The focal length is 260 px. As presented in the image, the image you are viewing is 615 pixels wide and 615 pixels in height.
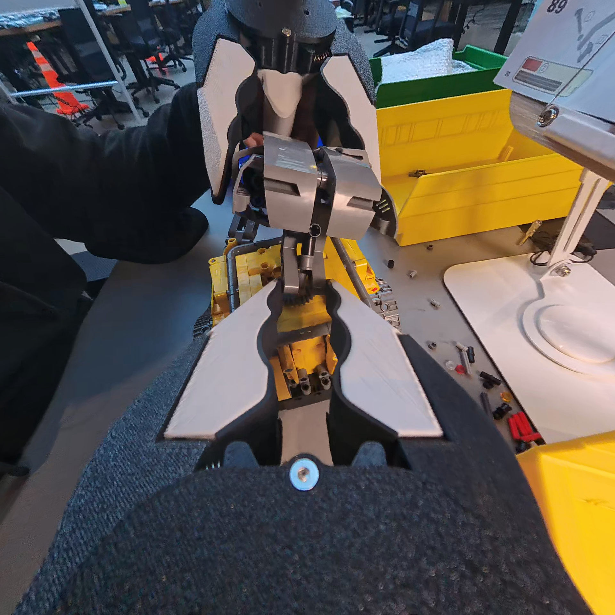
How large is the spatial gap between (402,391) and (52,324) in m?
0.352

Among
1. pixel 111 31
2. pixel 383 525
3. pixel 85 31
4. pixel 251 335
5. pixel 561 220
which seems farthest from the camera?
pixel 111 31

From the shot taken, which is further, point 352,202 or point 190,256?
point 190,256

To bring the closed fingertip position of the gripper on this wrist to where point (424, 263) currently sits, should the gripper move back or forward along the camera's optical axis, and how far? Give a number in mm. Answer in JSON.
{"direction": "forward", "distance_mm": 176}

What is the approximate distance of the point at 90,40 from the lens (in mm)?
2414

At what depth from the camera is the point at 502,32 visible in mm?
2206

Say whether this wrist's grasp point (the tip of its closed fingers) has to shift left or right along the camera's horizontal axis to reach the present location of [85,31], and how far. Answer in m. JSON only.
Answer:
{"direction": "left", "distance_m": 2.006}

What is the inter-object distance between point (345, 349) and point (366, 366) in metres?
0.016

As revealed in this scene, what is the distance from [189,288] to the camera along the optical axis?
337mm

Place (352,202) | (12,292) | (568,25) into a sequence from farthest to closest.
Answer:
(12,292), (568,25), (352,202)

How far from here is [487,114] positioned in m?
0.417

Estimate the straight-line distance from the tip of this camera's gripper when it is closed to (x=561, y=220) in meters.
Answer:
0.422

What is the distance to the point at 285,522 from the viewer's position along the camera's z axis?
0.045 meters

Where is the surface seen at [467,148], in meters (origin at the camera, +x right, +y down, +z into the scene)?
(0.278, -0.278, 0.450)

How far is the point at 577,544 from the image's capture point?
13.1 cm

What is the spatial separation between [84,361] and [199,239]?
216mm

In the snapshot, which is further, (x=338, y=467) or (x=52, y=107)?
(x=52, y=107)

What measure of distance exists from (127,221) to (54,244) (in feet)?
0.284

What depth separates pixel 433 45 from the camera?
53.9cm

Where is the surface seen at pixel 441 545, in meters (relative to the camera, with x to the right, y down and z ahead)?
(0.022, 0.039, 0.043)

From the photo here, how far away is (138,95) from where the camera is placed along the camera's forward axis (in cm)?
353.4

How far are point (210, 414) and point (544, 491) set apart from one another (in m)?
0.192

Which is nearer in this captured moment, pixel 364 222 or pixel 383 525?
pixel 383 525

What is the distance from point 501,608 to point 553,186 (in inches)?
16.57

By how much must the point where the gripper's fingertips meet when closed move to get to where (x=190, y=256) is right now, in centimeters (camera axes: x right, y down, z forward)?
(-17.1, -6.0, 22.4)

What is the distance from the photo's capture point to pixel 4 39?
2.227 m

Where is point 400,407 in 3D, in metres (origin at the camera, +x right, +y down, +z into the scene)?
(0.025, 0.027, 0.069)
